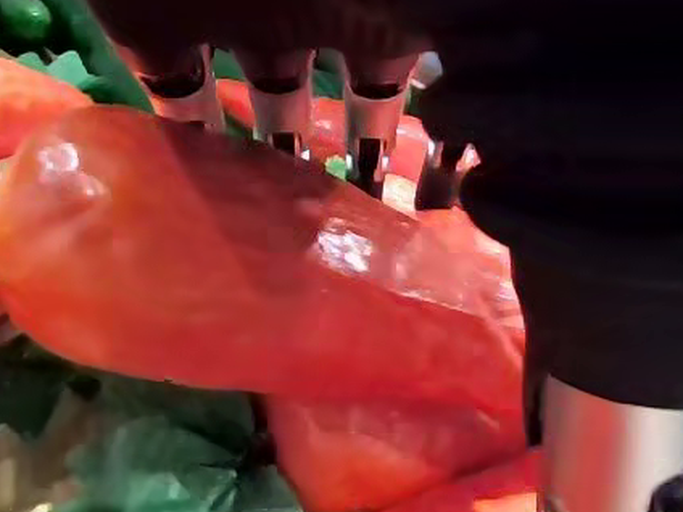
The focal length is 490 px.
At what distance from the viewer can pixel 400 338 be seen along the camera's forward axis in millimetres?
79

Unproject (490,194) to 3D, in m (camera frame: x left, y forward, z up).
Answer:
(-0.019, 0.060, 0.008)

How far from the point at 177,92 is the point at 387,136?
0.197ft

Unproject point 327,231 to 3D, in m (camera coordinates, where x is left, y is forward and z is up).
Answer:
(0.002, 0.074, 0.004)

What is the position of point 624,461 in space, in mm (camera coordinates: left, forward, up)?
(-38, 62, -28)

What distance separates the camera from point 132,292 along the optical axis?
2.78 inches

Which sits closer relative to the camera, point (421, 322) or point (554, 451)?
point (554, 451)

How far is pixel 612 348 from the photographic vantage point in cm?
5.6

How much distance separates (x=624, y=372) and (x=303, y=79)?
0.109 m

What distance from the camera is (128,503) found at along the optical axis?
66 millimetres

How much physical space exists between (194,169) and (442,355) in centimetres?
6.0

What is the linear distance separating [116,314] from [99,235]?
17 mm

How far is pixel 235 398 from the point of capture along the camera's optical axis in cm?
8.3

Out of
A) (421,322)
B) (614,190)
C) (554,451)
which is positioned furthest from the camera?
(421,322)

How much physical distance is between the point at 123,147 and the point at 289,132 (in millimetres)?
57

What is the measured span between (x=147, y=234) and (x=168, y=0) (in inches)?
1.35

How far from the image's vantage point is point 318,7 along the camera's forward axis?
0.070 meters

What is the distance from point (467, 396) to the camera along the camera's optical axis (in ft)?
0.345

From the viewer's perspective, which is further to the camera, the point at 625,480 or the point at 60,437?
the point at 60,437

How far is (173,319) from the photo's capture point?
71 mm

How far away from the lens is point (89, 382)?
3.75 inches

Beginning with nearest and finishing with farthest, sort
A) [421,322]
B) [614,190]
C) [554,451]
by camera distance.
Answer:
1. [614,190]
2. [554,451]
3. [421,322]

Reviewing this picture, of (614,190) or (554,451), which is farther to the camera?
(554,451)
